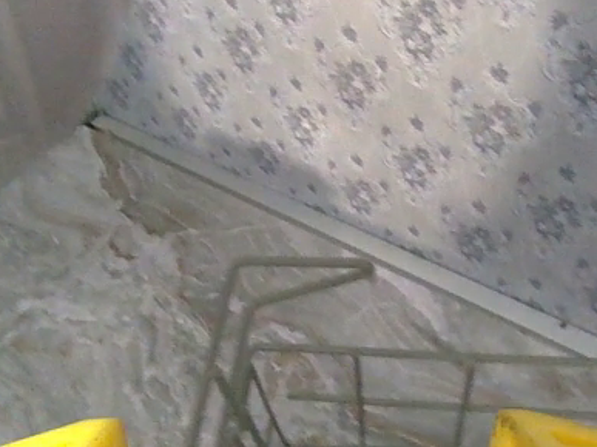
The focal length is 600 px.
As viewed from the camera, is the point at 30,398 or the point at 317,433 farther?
the point at 30,398

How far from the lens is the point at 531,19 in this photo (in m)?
0.350

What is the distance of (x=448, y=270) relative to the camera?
56.0cm

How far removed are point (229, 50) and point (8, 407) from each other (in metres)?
0.365

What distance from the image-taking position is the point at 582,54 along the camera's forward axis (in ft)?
1.135

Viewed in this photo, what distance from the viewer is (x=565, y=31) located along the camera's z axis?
1.125 feet

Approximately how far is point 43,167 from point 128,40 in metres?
0.195

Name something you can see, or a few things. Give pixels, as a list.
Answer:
- grey wire dish rack [286, 270]

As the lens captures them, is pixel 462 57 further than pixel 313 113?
No

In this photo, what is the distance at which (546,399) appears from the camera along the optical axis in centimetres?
45.8

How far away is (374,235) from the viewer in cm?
60.0

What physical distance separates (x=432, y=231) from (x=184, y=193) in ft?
0.892

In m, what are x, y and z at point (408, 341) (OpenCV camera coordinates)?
(0.092, 0.099, 0.506)

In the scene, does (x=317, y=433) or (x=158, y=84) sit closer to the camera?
(x=317, y=433)

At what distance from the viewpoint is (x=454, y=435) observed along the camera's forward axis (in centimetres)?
44.7

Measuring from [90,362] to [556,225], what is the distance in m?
0.404

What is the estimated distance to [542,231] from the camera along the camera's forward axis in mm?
462

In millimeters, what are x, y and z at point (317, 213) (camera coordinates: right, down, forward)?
(19, -10, 624)
